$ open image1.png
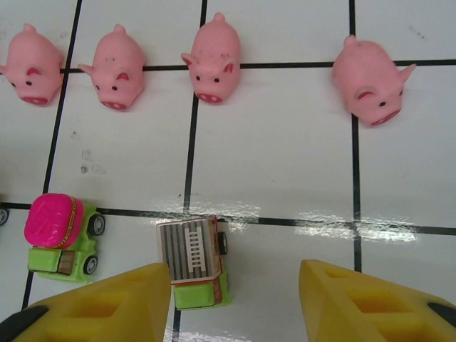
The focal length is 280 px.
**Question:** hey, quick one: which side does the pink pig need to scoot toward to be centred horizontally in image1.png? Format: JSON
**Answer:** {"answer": "right"}

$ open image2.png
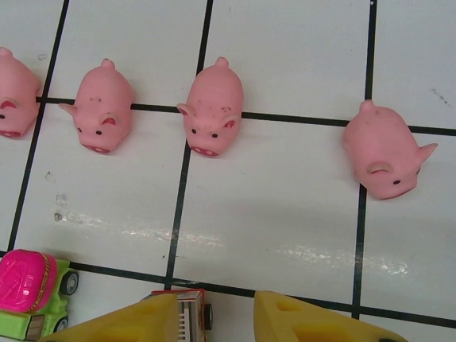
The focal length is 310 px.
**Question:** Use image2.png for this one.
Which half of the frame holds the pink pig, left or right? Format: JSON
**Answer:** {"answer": "right"}

